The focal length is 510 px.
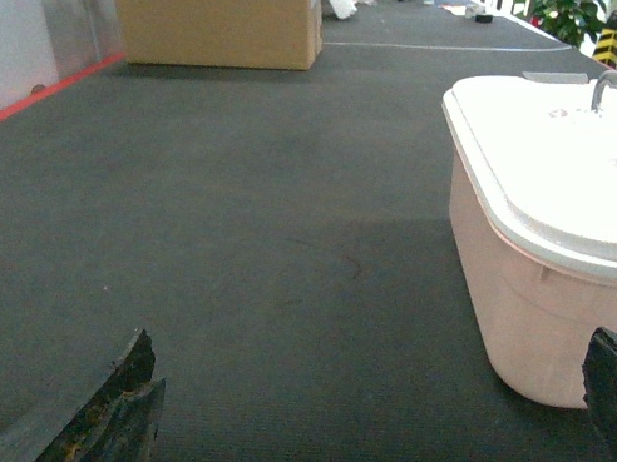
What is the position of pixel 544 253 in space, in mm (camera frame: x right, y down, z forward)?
(122, 12, 255)

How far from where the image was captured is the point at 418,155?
2.495 ft

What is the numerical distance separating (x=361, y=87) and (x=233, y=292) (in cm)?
75.8

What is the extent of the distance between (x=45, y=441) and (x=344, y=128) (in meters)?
0.825

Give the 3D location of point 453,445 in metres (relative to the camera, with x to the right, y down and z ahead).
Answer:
(0.097, 0.144, 0.333)

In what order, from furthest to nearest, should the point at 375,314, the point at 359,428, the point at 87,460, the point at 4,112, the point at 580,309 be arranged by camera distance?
the point at 4,112 > the point at 375,314 > the point at 359,428 > the point at 580,309 > the point at 87,460

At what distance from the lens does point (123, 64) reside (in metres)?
1.269

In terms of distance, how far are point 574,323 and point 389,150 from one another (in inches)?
20.69

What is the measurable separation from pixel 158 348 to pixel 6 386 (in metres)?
0.108

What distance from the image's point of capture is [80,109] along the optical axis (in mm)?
948

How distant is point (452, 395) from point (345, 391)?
7.7cm

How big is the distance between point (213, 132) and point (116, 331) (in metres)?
0.493

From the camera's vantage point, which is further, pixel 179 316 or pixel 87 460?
pixel 179 316

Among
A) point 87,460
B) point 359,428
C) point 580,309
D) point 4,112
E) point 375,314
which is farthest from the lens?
point 4,112

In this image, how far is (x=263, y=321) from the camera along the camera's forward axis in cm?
43.2

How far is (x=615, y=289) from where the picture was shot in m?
0.261

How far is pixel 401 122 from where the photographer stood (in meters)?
0.897

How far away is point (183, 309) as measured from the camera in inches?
17.59

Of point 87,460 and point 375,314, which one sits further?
point 375,314

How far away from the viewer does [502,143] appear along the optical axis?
35.5 cm

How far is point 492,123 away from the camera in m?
0.393

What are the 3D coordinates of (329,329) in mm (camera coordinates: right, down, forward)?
(17, 82, 420)

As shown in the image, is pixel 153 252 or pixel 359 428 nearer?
pixel 359 428
